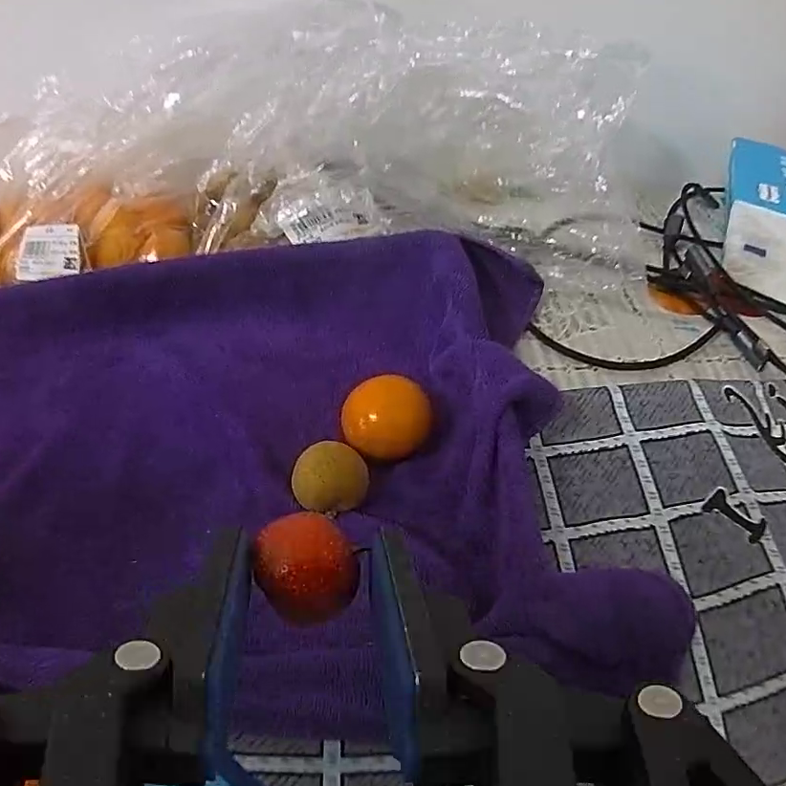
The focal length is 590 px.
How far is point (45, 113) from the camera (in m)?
0.323
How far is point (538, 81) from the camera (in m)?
0.273
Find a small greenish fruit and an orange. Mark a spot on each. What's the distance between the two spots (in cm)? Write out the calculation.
Small greenish fruit: pixel (329, 477), depth: about 20.4 cm
Orange: pixel (386, 415), depth: about 21.3 cm
Difference across the image: about 3.0 cm
Depth difference = 21.3 - 20.4 = 0.9 cm
Distance = sqrt(difference across the image^2 + depth difference^2) = sqrt(3.0^2 + 0.9^2) = 3.1 cm
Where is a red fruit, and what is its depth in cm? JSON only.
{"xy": [305, 568], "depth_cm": 10.8}
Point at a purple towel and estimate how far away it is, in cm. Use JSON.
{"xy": [145, 405], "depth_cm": 26.4}
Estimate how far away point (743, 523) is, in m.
0.180
